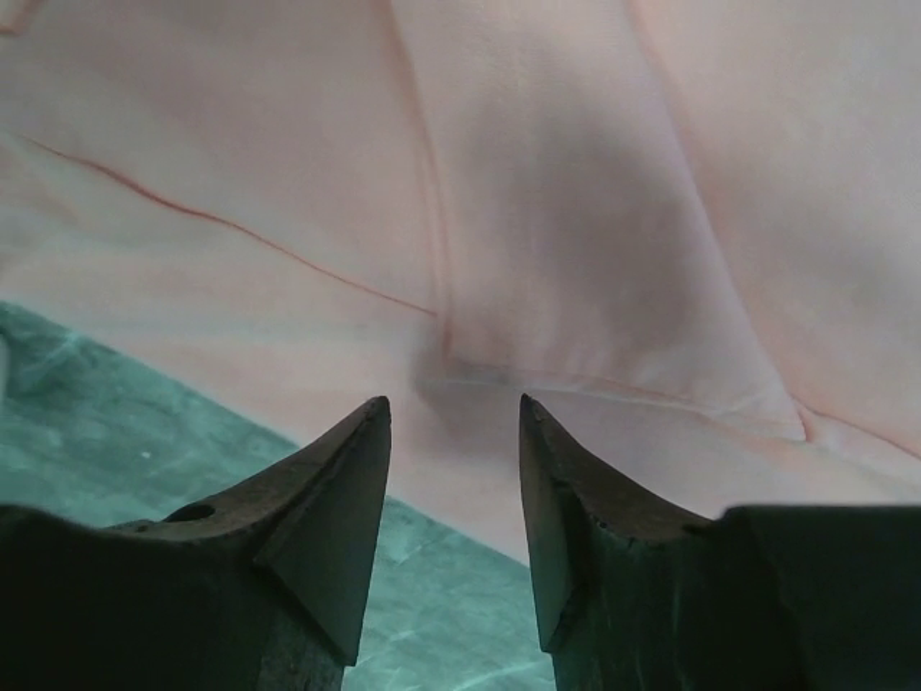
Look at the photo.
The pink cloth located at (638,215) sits 70 millimetres from the gripper's fingertips.
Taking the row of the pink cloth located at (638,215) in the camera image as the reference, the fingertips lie below it.
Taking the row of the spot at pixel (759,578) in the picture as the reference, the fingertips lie above it.
